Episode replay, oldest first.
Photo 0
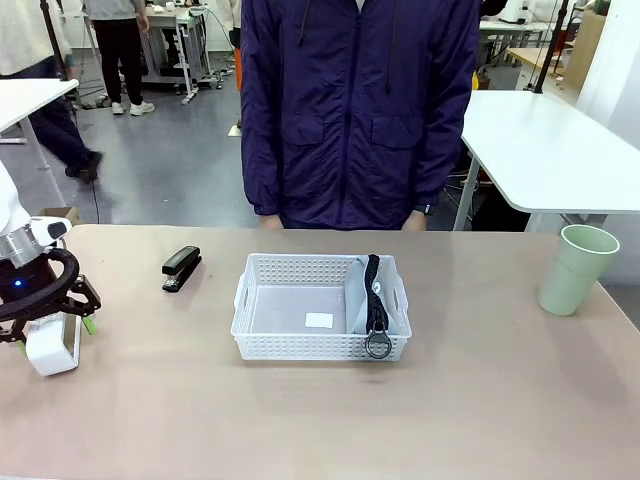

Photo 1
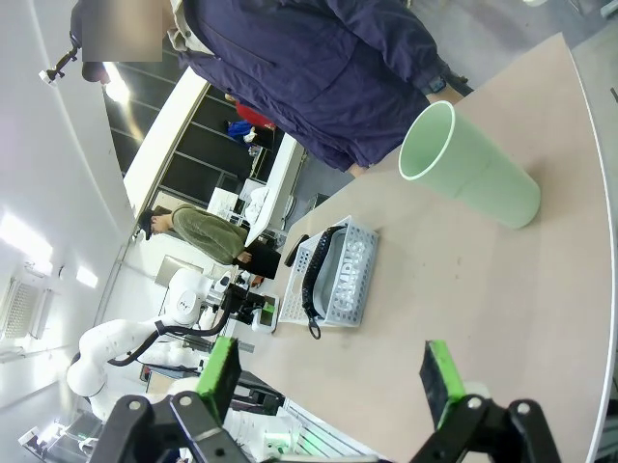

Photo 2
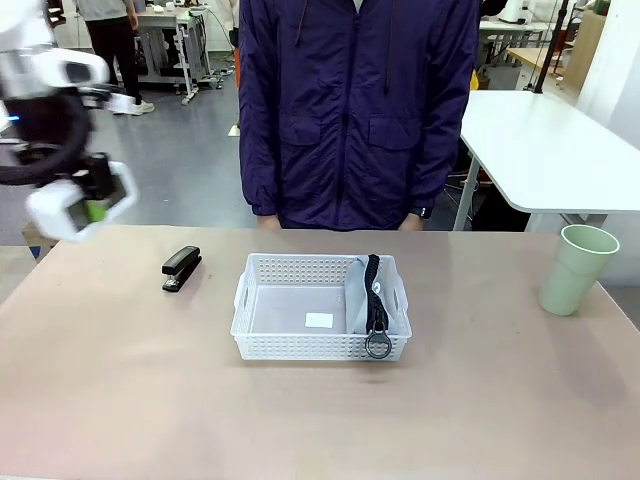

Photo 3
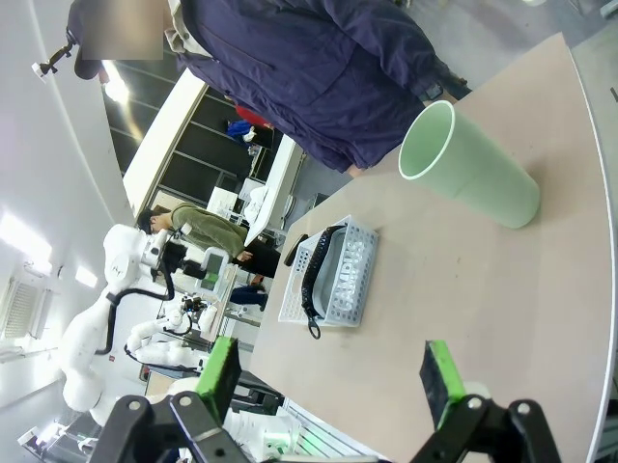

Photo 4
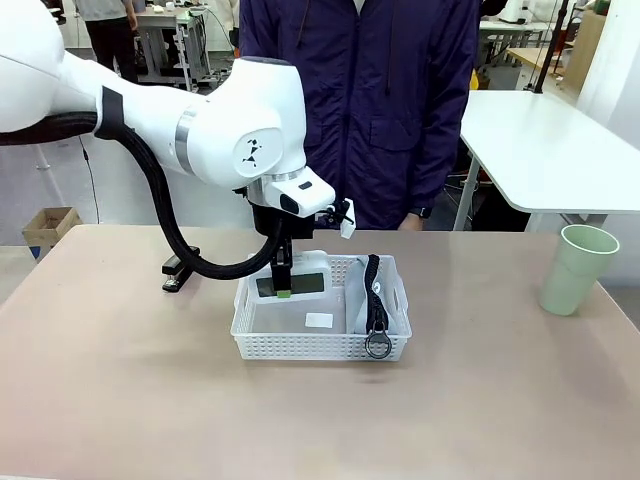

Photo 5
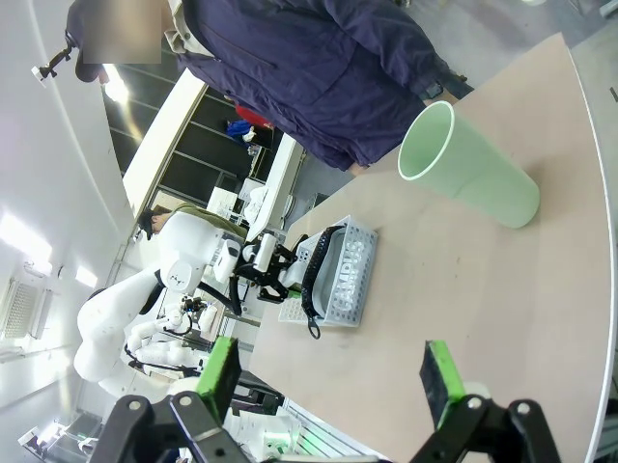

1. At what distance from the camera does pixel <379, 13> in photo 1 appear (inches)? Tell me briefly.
About 21.3 inches from the camera.
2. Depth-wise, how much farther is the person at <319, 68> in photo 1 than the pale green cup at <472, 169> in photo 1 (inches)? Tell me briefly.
Depth difference is 14.4 inches.
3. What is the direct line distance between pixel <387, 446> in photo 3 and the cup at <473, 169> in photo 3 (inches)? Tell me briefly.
About 15.0 inches, straight-line.
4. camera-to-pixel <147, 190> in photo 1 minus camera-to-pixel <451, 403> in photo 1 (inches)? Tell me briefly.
Pixel <147, 190> in photo 1 sits 222.7 inches further back.
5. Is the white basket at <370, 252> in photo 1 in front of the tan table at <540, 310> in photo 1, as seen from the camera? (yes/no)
No
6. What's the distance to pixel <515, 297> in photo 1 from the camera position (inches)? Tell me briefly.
Close to 13.2 inches.
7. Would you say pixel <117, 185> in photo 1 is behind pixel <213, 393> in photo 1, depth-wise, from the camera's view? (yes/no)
Yes
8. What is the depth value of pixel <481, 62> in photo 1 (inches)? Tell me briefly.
I'd say 74.9 inches.
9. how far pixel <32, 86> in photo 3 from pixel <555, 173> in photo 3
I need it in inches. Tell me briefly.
Around 97.7 inches, point to point.
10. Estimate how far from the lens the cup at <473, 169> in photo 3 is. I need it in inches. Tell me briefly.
Looks like 11.8 inches.
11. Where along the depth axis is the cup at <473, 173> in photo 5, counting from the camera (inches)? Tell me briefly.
The camera is 11.9 inches from the cup at <473, 173> in photo 5.
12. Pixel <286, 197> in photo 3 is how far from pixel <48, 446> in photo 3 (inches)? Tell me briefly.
It's about 160.4 inches.
